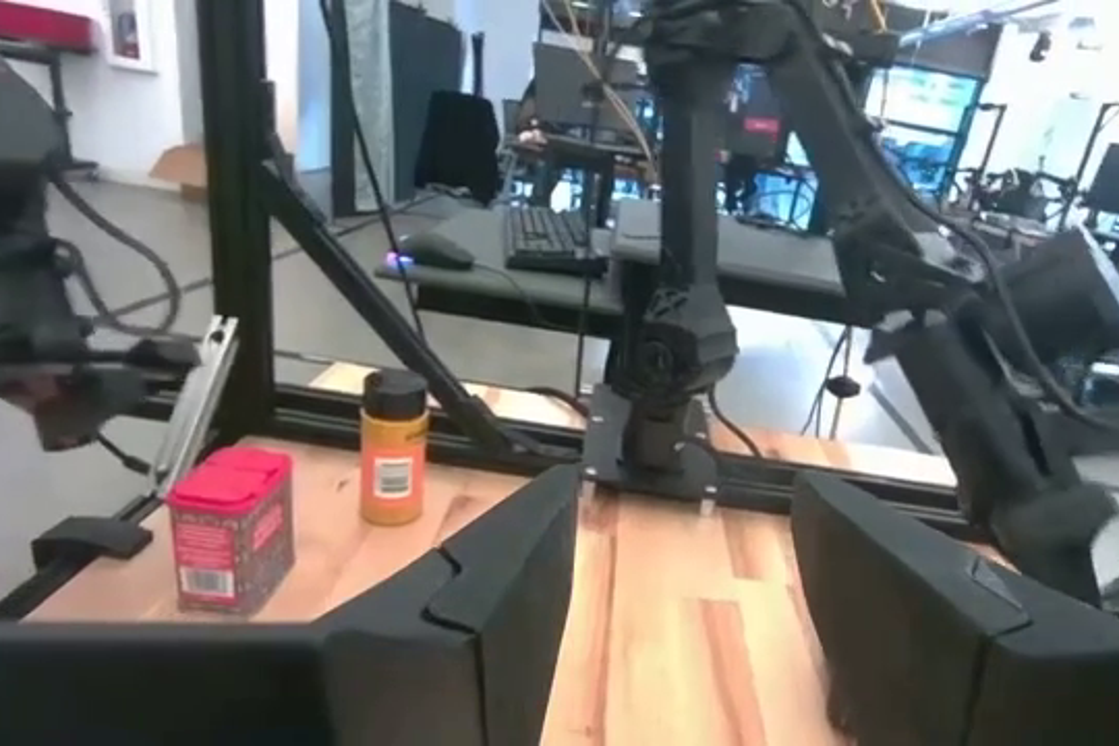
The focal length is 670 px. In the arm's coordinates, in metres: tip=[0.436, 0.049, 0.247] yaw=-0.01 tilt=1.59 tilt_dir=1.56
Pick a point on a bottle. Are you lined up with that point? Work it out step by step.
Bottle: pixel (394, 407)
Going straight down, the gripper lands: below the image
Gap right in the image ≈ -0.158 m
Gap up in the image ≈ 0.347 m
Image right, in the arm's axes = (cos(yaw), sin(yaw)) = (cos(-0.01), sin(-0.01)) = (1.000, -0.010)
Image up, in the arm's axes = (-sin(yaw), cos(yaw)) = (0.010, 1.000)
Move = gap right · image right + gap up · image up = -0.158 · (1.000, -0.010) + 0.347 · (0.010, 1.000) = (-0.155, 0.349) m
Target = tip + move = (0.436, 0.049) + (-0.155, 0.349) = (0.281, 0.398) m
Distance to move = √((-0.155)² + 0.349²) = 0.382 m
Lined up (within 0.02 m)? 0.382 ≥ 0.02, so no
